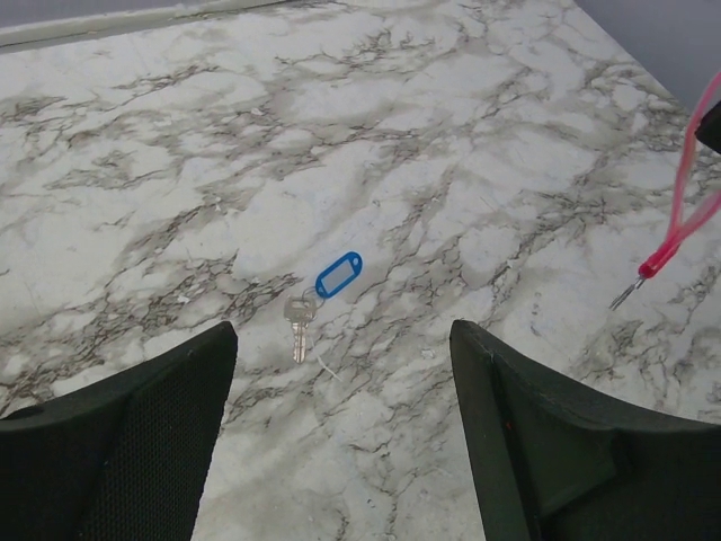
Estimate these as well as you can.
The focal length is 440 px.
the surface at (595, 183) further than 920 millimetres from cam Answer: No
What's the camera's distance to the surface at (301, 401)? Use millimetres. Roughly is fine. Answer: About 313 millimetres.
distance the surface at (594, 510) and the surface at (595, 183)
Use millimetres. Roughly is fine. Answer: Approximately 478 millimetres.
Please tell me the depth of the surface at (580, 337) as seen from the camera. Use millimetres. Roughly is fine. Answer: Its depth is about 379 millimetres.
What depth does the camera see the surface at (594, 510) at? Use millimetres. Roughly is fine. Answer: Around 63 millimetres.
